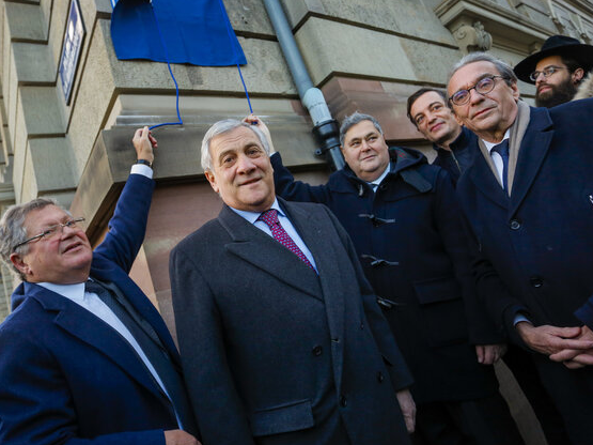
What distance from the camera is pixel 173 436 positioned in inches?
57.0

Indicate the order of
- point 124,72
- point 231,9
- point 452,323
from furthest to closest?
point 231,9
point 124,72
point 452,323

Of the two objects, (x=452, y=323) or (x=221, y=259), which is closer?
(x=221, y=259)

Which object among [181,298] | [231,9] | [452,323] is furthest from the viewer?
[231,9]

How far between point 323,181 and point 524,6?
696 centimetres

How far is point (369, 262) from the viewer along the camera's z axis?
2.56 meters

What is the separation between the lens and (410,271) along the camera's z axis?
2469 millimetres

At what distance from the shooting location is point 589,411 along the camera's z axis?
1777mm

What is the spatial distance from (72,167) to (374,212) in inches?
136

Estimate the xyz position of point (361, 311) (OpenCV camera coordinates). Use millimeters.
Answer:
(276, 384, 1820)

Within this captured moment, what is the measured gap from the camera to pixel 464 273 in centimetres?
236

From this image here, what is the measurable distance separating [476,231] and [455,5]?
14.9ft

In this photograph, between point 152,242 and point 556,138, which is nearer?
point 556,138

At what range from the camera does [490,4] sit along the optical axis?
6.07 meters

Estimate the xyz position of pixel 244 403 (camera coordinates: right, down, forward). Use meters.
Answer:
(-0.21, 0.71, 1.62)

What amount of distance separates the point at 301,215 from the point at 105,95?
2.17m

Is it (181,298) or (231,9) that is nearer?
(181,298)

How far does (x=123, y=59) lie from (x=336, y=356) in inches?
107

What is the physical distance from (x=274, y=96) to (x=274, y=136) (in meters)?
0.61

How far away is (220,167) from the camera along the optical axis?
194 cm

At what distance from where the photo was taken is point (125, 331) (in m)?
1.69

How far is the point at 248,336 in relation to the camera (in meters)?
1.64

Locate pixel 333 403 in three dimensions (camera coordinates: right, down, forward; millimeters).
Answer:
(137, 686, 1601)
